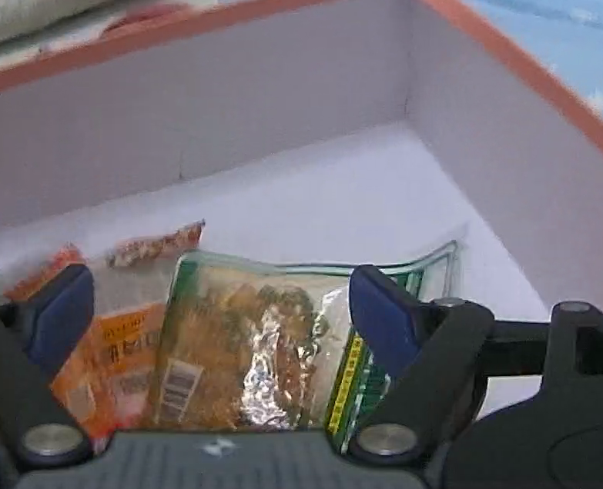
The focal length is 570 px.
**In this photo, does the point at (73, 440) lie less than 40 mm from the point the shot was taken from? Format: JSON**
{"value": false}

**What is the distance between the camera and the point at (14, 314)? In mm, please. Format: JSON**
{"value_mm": 92}

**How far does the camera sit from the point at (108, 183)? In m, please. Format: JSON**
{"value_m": 0.350}

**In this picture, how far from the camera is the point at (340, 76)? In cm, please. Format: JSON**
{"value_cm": 34.9}

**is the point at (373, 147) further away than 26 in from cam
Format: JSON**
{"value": false}

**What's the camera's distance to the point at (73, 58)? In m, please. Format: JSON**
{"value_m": 0.280}

